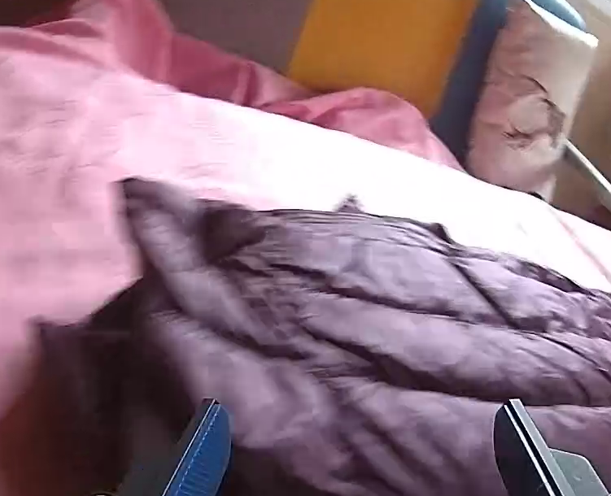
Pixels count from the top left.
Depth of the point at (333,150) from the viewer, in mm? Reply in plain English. The point at (333,150) sits 541 mm from the camera.
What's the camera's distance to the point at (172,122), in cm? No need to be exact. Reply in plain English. Looking through the camera, the point at (172,122) is about 46 cm away.
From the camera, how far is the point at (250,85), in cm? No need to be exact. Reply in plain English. The distance from the camera to the point at (250,85) is 100 cm.
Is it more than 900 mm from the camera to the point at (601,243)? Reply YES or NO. NO
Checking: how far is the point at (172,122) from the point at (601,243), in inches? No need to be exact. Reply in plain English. Taking depth into account, the point at (172,122) and the point at (601,243) are 24 in apart.
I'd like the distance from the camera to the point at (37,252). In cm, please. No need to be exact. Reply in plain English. Measured from the camera, the point at (37,252) is 29 cm away.
